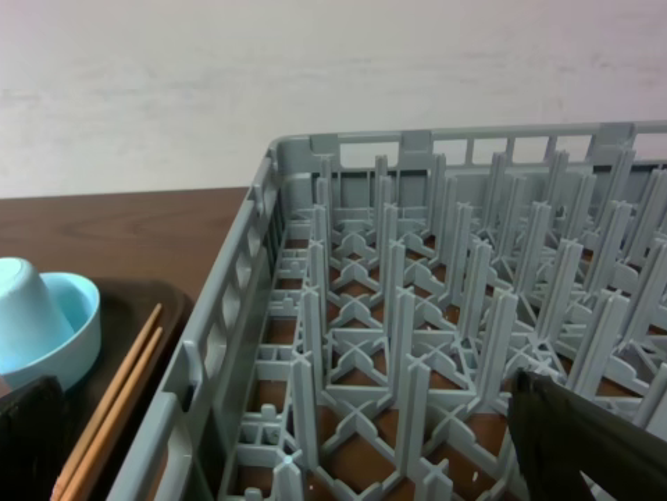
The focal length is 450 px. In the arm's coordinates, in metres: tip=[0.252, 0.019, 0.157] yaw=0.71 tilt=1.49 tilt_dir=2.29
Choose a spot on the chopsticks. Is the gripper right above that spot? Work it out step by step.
Chopsticks: at (122, 383)
Where the gripper would land: below the image
Offset right in the image ≈ -0.128 m
Offset up in the image ≈ 0.164 m
Image right, in the arm's axes = (cos(yaw), sin(yaw)) = (cos(0.71), sin(0.71)) = (0.758, 0.652)
Image up, in the arm's axes = (-sin(yaw), cos(yaw)) = (-0.652, 0.758)
Move = offset right · image right + offset up · image up = -0.128 · (0.758, 0.652) + 0.164 · (-0.652, 0.758) = (-0.204, 0.041) m
Target = tip + move = (0.252, 0.019) + (-0.204, 0.041) = (0.048, 0.060) m
Length of the move = √((-0.204)² + 0.041²) = 0.208 m
Lined up (within 0.02 m)? 0.208 ≥ 0.02, so no
